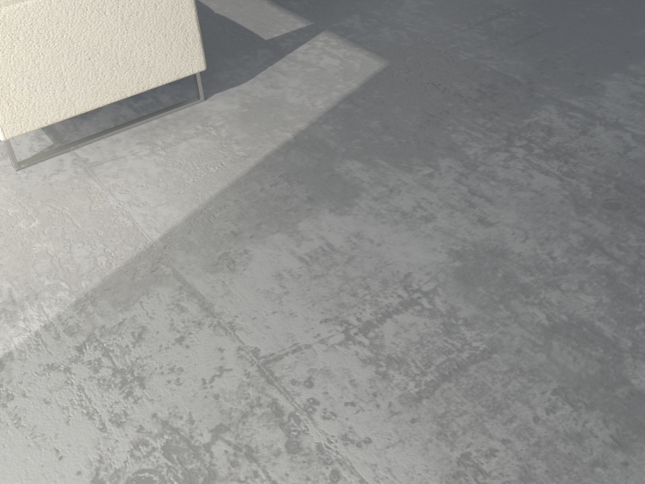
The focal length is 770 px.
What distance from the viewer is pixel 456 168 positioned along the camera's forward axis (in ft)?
8.51

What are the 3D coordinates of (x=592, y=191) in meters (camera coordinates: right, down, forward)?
(0.85, -0.16, 2.43)

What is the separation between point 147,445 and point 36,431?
0.93 ft

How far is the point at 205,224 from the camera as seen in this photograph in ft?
8.02

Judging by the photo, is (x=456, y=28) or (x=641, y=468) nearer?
(x=641, y=468)

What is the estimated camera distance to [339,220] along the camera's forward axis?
241cm

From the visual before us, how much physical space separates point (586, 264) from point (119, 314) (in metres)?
1.31

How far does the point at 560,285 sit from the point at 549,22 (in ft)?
5.80

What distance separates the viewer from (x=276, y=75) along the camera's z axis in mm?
3227

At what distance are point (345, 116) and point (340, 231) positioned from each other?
0.70 meters

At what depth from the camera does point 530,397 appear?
183 cm

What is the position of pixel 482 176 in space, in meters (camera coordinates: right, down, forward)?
(0.53, -0.21, 2.54)

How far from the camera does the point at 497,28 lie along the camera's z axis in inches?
135

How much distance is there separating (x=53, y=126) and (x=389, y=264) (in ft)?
5.12

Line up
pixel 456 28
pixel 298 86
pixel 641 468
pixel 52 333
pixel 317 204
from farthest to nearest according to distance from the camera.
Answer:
1. pixel 456 28
2. pixel 298 86
3. pixel 317 204
4. pixel 52 333
5. pixel 641 468

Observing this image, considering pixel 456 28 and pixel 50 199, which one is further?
pixel 456 28

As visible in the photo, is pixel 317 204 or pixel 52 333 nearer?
pixel 52 333

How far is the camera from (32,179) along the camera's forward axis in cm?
273

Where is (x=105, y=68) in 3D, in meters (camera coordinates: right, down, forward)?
(-0.77, -0.61, 2.72)

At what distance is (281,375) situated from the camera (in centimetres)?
194

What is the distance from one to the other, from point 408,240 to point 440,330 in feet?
1.25

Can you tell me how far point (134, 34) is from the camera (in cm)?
272

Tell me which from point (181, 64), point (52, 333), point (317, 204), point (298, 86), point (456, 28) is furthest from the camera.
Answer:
point (456, 28)
